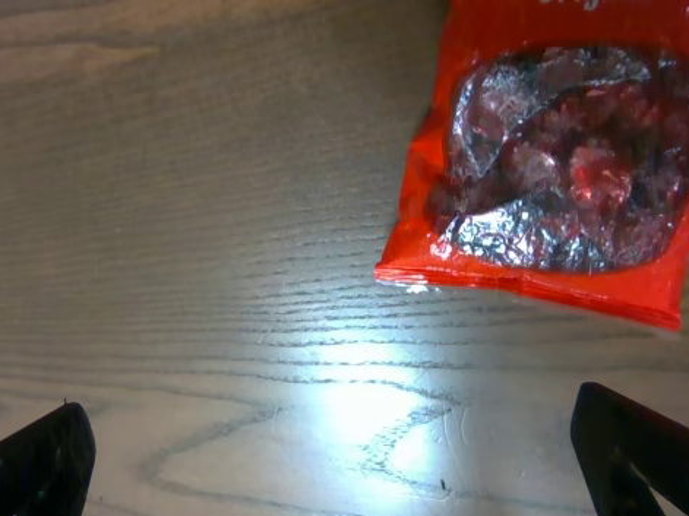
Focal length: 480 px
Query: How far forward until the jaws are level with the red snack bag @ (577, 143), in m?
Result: I'd say 0.080 m.
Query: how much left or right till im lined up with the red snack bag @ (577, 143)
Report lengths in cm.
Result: I'd say 8.1 cm right.
